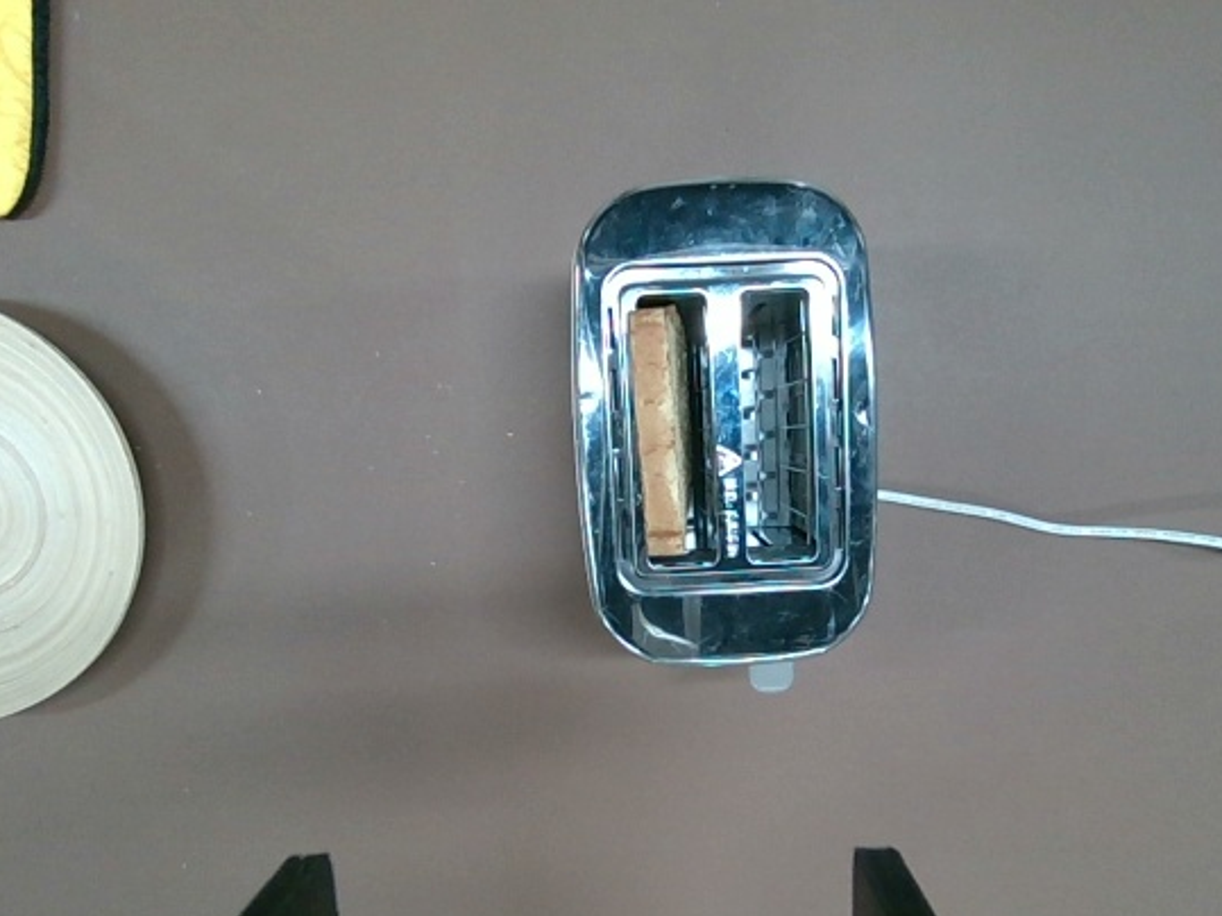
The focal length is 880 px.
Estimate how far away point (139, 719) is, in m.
0.658
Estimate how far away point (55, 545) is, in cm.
62.1
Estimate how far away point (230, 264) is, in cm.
61.2
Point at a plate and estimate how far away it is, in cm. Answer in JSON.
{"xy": [30, 481], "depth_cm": 61.6}
